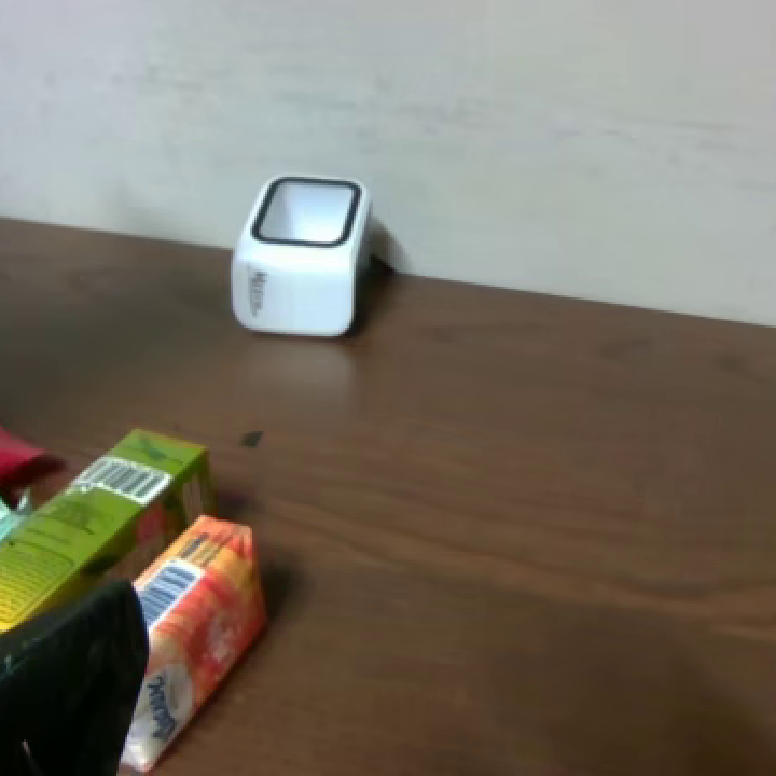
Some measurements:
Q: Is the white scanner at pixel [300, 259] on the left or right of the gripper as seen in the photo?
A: For the white scanner at pixel [300, 259], it's left.
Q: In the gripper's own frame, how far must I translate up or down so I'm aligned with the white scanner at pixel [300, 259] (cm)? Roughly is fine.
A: In the gripper's own frame, the vertical correction needed to align with the white scanner at pixel [300, 259] is 5 cm down.
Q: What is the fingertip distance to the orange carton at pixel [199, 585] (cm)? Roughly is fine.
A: Something like 18 cm.
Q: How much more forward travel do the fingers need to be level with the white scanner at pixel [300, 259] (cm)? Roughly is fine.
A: 40 cm from the fingertips.
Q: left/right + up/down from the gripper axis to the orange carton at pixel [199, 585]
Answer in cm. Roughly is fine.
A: Move 10 cm to the left and 9 cm down.
